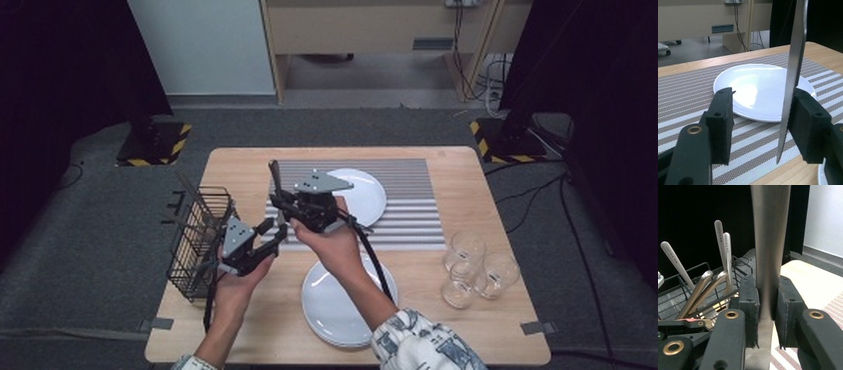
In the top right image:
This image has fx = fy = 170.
[request] distance from camera to the spot at (737, 44)? Use cm. Just the number.
[reply] 188.0
[request] How do the spot at (683, 76) and the spot at (715, 161) compare, which is closer to the camera?
[reply] spot at (715, 161)
[request] Which lies at a shorter distance from the camera: the spot at (812, 74) or the spot at (671, 133)?
[reply] spot at (671, 133)
[request] distance the spot at (671, 133) and the spot at (683, 76)
Use cm. Just the number.
[reply] 17.1
[request] distance camera the spot at (684, 19)
Use cm. Just the number.
[reply] 131.7
[request] Depth of the spot at (681, 24) from the viewer? Use cm. Just the number.
[reply] 132.5
[request] For the log: distance between the spot at (737, 44) and the spot at (684, 19)? Use cm. Just the number.
[reply] 67.4
